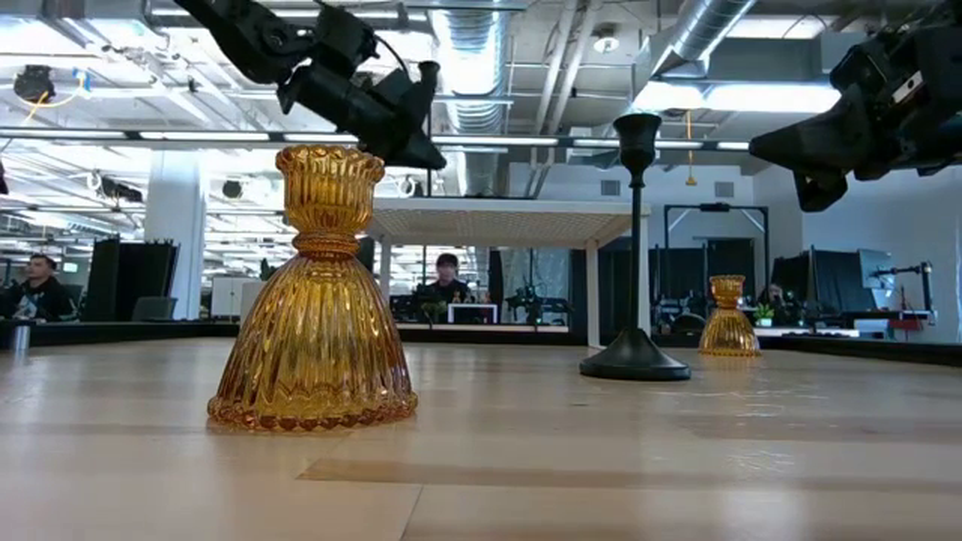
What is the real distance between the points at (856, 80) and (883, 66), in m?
0.028
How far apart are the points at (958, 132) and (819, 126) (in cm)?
9.0
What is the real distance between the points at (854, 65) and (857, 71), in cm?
0.6
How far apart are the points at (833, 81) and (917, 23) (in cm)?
7.0
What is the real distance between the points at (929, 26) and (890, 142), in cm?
9.6
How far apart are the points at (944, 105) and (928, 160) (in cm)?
9.5
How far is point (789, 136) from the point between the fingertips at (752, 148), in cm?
2.8
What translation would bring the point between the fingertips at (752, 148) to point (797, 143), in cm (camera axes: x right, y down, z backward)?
2.7, 0.1, 1.8
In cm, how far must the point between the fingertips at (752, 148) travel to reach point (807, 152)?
4.0
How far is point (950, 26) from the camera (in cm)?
39.3
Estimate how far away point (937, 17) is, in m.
0.405
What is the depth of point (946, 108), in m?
0.308
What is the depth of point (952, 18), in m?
0.391
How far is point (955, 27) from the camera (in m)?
0.390
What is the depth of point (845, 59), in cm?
41.7
